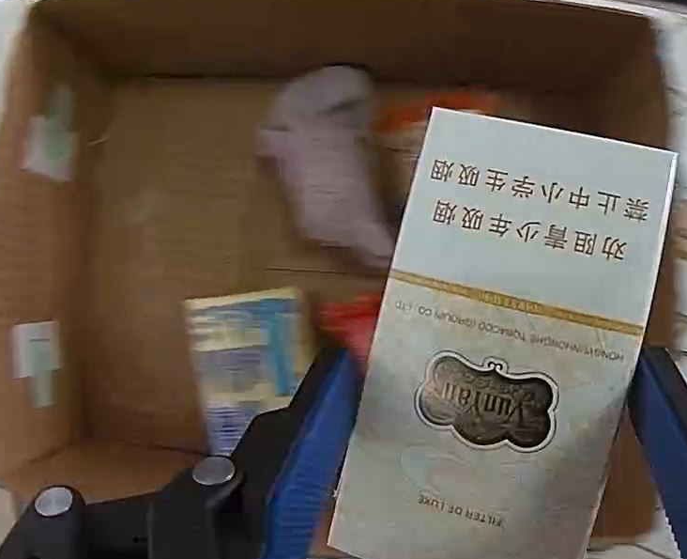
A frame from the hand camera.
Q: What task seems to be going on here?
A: Moving items into or out of a box
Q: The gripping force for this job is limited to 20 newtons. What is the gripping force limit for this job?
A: 20 newtons
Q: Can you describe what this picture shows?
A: A gripper holds a pale Yunyan cigarette pack above an open brown box with a light purple, sock-like item and some colourful packets inside.
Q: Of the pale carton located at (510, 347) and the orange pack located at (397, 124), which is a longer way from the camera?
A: The orange pack is deeper.
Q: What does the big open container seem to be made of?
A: Brown cardboard
